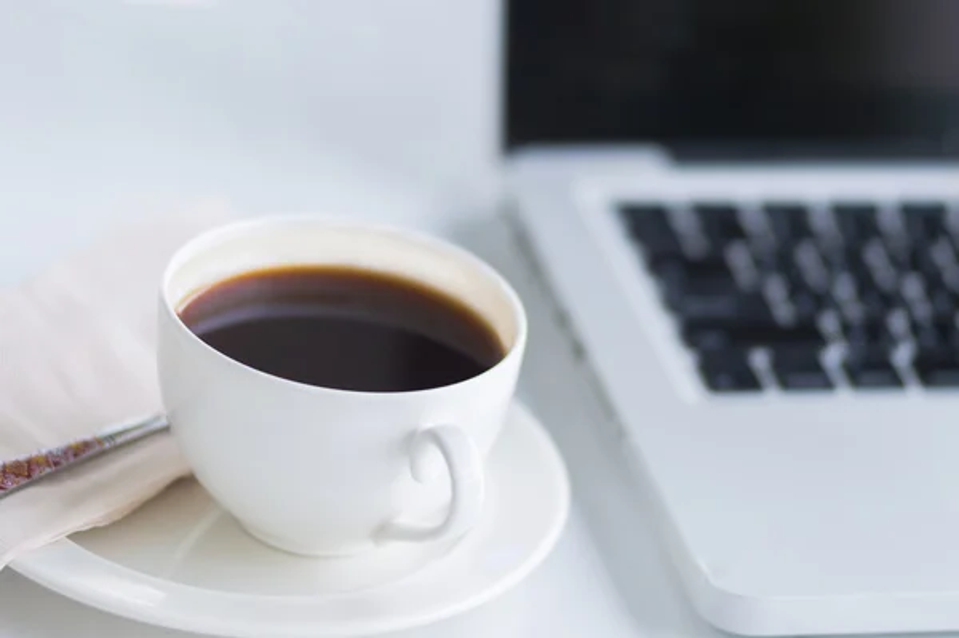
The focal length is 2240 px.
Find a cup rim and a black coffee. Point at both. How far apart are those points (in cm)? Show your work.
Cup rim: pixel (358, 227), depth ≈ 57.7 cm
Black coffee: pixel (342, 328), depth ≈ 55.7 cm
Gap across the image ≈ 2.6 cm
Depth gap = 57.7 - 55.7 = 2.0 cm
Distance = √(gap across the image² + depth gap²) = √(2.6² + 2.0²) = 3.3 cm
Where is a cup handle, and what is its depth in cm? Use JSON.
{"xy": [457, 482], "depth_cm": 50.6}
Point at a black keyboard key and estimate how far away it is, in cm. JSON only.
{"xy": [750, 334], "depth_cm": 65.3}
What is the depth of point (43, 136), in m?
0.776
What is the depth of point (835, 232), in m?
0.731
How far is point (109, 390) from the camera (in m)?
0.571
